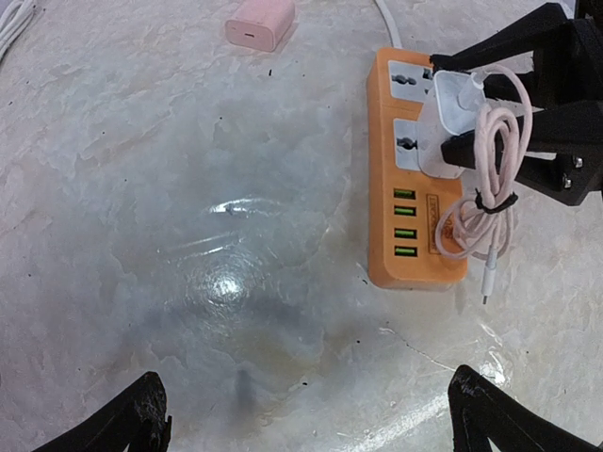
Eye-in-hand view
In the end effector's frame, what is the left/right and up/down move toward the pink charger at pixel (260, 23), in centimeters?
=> left 3.1 centimeters / up 12.8 centimeters
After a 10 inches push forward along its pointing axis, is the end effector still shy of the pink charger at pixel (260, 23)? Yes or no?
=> no
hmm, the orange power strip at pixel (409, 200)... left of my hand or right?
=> right
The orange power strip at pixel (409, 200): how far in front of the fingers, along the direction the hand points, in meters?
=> 0.097 meters
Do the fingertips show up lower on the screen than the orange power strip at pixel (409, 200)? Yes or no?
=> yes
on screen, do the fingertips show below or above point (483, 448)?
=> above
